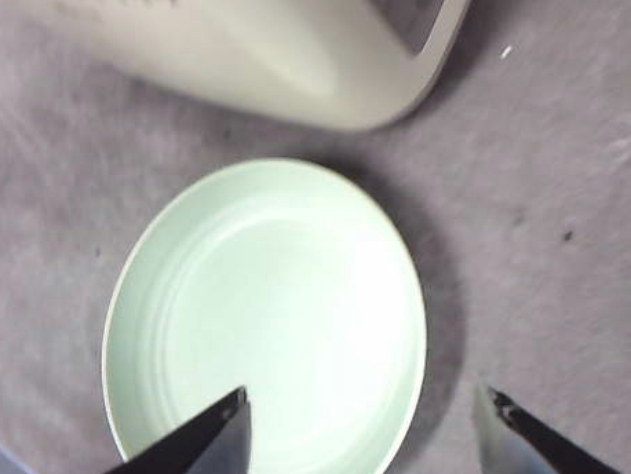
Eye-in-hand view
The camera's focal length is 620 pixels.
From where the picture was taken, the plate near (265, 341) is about 13.7 inches away.
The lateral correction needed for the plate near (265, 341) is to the left.
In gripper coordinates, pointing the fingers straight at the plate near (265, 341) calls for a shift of 2.2 inches to the left and 3.3 inches down.
